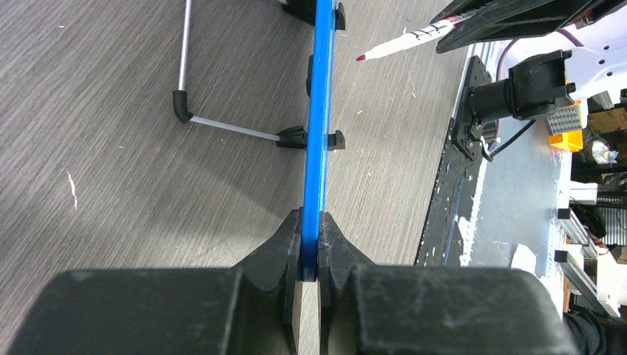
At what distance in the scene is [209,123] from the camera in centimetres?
27.6

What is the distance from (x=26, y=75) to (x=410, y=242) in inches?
16.52

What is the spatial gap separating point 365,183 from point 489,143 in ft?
1.153

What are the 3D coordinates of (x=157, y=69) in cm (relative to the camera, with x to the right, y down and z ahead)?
(-12.5, -8.8, 25.3)

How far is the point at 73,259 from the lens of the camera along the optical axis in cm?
21.0

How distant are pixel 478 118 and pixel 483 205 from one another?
0.154 meters

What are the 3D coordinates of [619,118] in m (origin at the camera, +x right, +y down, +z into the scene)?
(3.629, -0.724, 3.751)

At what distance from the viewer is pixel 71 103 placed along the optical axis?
21.7 centimetres

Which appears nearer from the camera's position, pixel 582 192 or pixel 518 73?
pixel 518 73

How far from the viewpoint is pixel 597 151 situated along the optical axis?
2802 mm

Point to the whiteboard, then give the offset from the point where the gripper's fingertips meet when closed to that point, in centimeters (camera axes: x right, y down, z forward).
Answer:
(320, 111), offset (0.5, -4.3, -3.3)

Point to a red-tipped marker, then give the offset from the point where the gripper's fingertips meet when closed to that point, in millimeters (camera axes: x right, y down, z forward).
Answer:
(404, 43), offset (67, -114, 75)

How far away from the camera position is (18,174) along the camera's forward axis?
0.197m

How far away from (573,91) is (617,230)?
4159 millimetres

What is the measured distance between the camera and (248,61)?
1.000 ft

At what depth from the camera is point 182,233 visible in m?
0.254

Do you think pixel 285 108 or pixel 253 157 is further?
pixel 285 108

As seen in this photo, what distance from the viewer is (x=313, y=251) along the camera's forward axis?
0.369 feet

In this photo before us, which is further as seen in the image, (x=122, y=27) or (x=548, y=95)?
(x=548, y=95)

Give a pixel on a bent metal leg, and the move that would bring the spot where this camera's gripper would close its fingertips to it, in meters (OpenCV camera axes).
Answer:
(183, 66), offset (-0.106, -0.112, 0.115)
